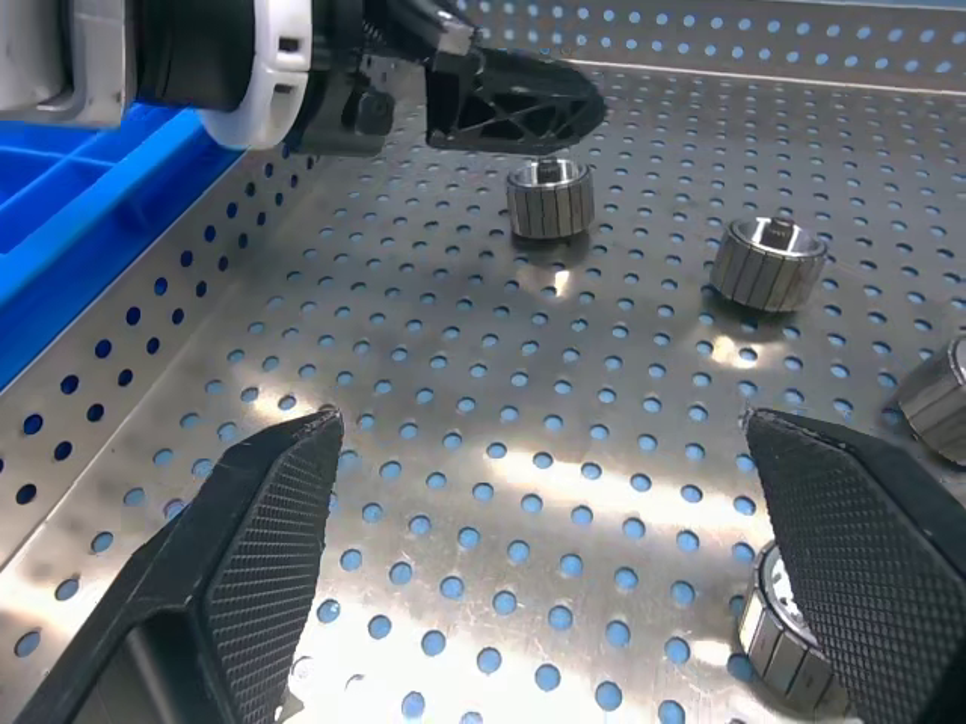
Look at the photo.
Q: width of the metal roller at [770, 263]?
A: 1.4 in
